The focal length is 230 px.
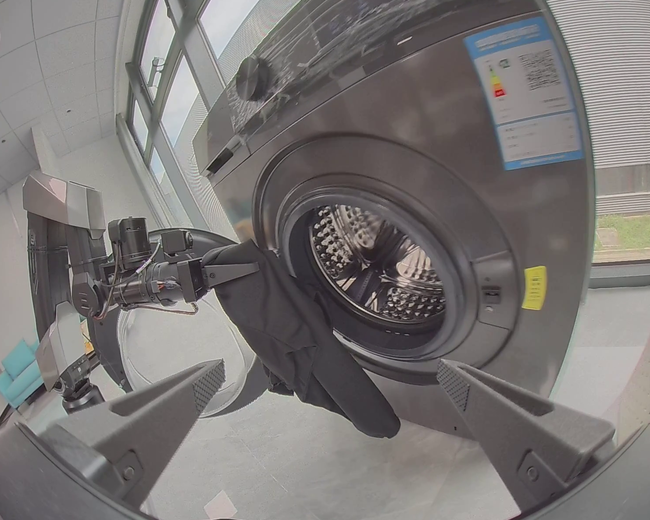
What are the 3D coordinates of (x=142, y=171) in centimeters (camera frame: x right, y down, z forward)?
(-299.9, -142.0, 293.9)

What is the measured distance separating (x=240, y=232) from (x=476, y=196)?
458 mm

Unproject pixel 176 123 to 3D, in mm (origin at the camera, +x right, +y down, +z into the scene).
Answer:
(-1417, -1283, 1712)

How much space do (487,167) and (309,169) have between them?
0.671 ft

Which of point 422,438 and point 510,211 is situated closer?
point 510,211

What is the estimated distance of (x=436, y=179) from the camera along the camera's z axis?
0.630 feet

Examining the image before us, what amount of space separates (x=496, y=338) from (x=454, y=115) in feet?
0.849

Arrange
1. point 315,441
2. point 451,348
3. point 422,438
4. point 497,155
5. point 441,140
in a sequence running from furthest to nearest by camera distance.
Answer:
point 315,441
point 422,438
point 451,348
point 441,140
point 497,155

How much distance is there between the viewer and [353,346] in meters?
0.470

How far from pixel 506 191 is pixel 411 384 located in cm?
39.9

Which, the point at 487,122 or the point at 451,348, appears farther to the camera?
the point at 451,348

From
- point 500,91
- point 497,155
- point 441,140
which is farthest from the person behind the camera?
point 441,140

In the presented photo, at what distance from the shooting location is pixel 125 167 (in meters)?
2.827

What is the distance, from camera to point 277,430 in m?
0.650

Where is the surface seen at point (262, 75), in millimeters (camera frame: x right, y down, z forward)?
(-76, -225, 222)

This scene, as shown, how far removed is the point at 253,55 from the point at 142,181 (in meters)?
4.105

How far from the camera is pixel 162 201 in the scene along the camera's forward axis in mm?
3180

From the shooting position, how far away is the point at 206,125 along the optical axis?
0.359 metres

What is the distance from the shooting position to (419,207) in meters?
0.223

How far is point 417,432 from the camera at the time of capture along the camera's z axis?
0.489m

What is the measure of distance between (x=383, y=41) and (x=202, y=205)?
2.531 m

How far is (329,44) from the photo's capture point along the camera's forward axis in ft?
0.522

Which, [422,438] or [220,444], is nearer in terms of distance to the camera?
[422,438]
